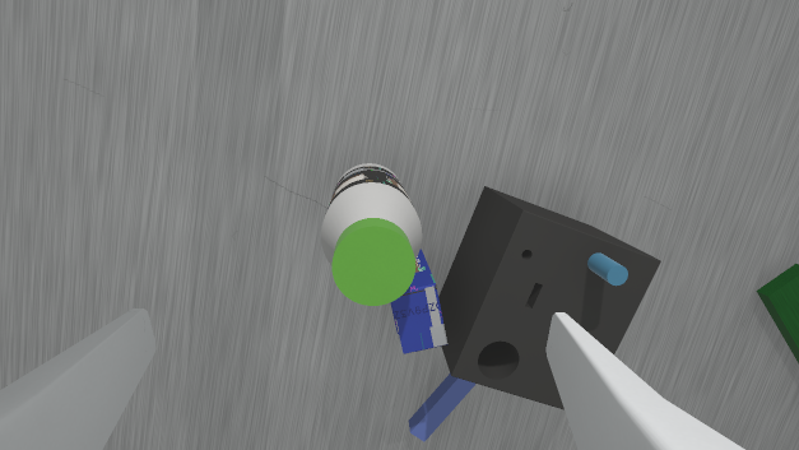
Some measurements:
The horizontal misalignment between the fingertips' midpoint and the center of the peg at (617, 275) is 123 mm.
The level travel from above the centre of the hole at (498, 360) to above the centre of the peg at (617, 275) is 72 mm.
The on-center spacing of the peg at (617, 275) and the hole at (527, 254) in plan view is 37 mm.
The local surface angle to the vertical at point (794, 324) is 89°.
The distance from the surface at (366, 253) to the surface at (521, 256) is 98 mm.
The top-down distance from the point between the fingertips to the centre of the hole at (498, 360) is 103 mm.
